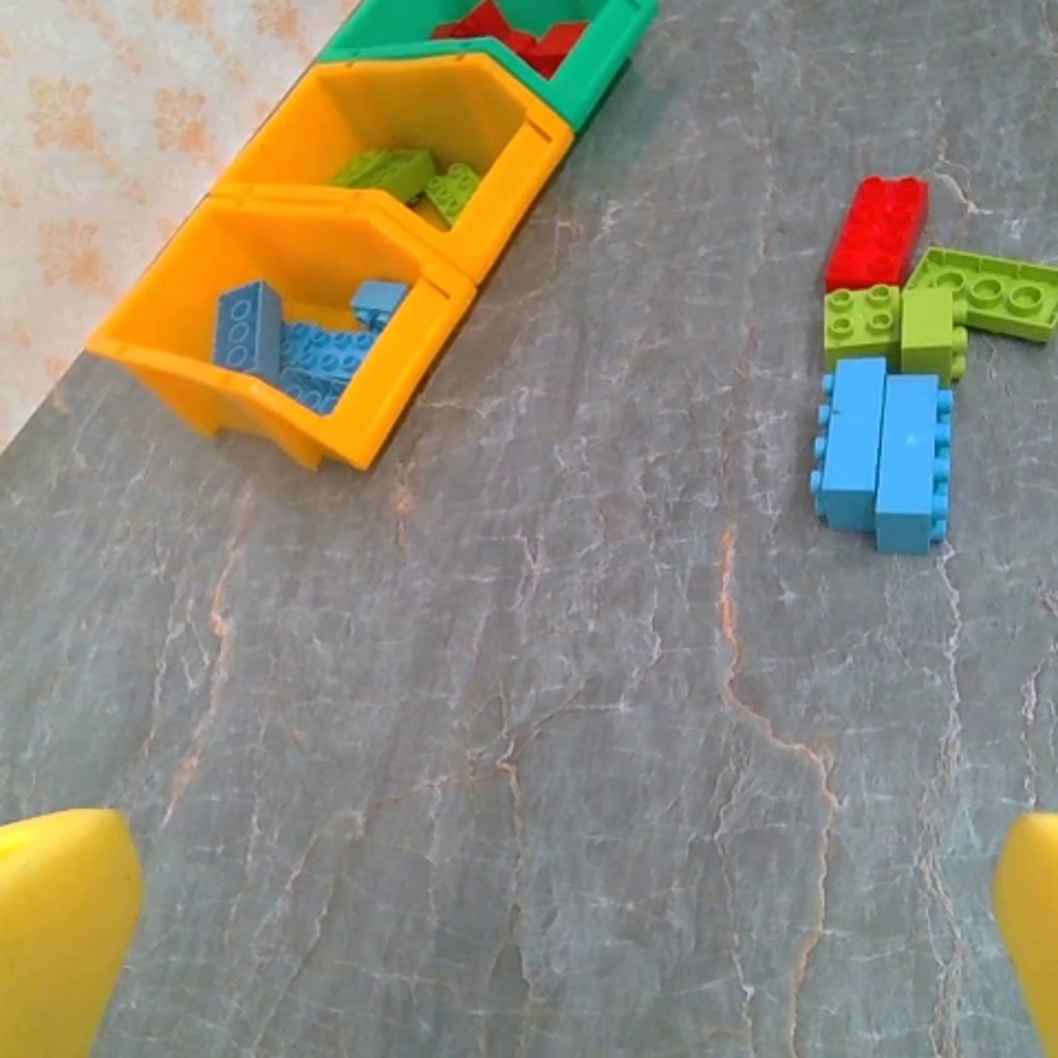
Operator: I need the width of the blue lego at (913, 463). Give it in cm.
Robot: Best guess: 2.4 centimetres.
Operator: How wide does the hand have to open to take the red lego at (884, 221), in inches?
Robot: I'd estimate 1.3 inches.
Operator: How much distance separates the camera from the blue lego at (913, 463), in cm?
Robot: I'd say 32.1 centimetres.
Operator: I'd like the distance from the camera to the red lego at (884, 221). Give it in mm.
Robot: That's 399 millimetres.
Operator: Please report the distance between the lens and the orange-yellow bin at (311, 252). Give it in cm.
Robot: 49.5 centimetres from the camera.
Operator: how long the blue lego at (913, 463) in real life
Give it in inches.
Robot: That's around 2.8 inches.
